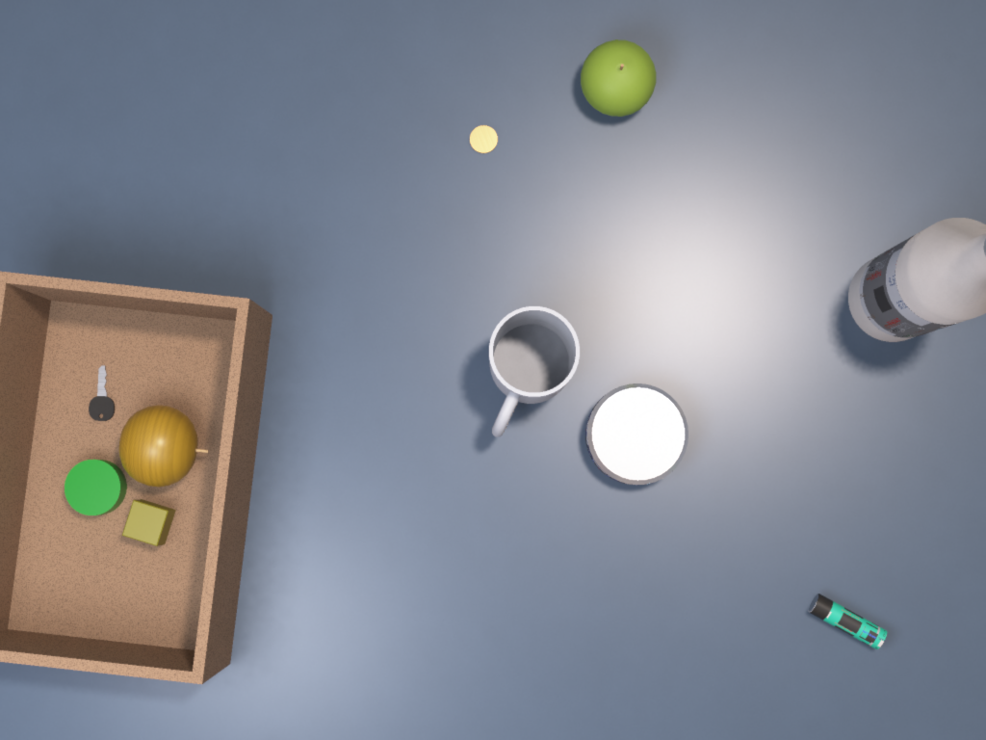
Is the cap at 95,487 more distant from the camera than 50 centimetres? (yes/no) Yes.
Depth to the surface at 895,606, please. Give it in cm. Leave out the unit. 125
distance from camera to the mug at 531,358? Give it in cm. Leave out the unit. 126
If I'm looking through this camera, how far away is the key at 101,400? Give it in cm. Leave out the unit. 126
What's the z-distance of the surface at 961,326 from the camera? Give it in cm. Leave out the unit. 127
